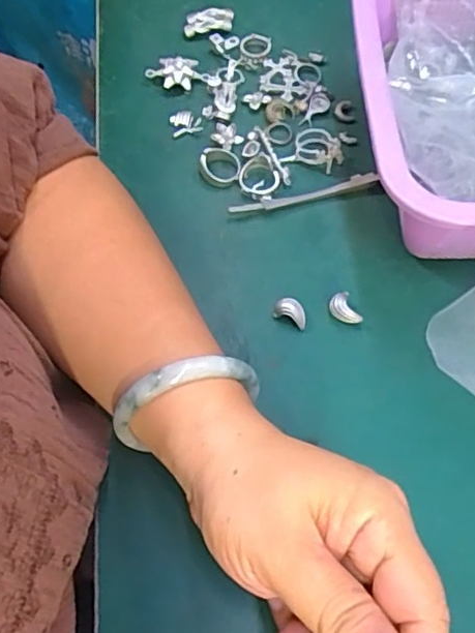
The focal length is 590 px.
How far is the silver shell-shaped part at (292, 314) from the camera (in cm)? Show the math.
Opposite edges: (298, 300), (298, 329)
Physical span ≈ 1.6 cm
Span in the image = 329 − 300 = 29 px
Distance from the camera = focal length × physical span / span in the image = 590 × 1.6 / 29 = 32.6 cm
